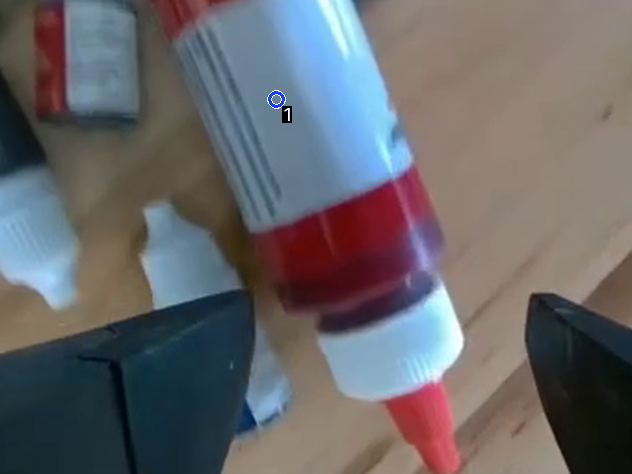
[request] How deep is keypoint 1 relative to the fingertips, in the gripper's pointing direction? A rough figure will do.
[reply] approx. 6 millimeters
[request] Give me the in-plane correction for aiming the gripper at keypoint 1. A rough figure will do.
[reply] 22 millimeters left, 38 millimeters up
